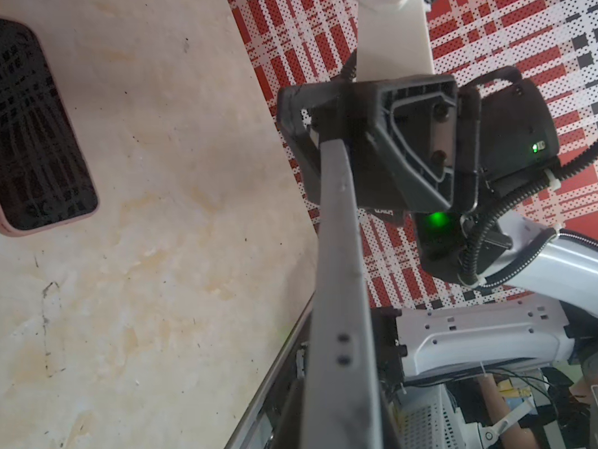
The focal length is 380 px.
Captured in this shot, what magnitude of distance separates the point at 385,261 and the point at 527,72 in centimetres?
42.7

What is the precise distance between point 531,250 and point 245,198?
1.193 ft

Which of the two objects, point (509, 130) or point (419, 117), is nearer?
point (419, 117)

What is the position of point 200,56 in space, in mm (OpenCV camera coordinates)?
(-139, -227, 543)

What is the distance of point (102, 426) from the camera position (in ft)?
0.973

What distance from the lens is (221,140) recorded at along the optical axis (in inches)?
20.98

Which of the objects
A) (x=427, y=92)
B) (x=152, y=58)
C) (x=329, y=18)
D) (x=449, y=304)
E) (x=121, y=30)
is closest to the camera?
(x=427, y=92)

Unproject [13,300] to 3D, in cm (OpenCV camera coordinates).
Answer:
(-17.9, 4.3, 26.6)

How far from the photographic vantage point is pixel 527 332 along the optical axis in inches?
16.94

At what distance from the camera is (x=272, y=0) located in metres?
0.713

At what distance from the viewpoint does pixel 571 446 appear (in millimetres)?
753

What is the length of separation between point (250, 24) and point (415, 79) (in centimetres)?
67.7

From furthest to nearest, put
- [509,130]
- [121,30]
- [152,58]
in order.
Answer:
[152,58], [121,30], [509,130]

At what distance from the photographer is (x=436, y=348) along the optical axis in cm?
45.5

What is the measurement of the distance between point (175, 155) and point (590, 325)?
492mm

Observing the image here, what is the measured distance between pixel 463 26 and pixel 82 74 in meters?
0.587

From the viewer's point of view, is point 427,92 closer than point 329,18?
Yes

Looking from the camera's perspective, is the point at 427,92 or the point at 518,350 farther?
the point at 518,350

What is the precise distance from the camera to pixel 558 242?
1.152 ft

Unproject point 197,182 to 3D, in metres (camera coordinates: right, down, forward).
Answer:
(-0.117, -0.049, 0.461)

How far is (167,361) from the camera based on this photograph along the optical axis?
1.176 ft

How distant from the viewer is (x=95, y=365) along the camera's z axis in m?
0.303

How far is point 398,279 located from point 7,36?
0.708 m
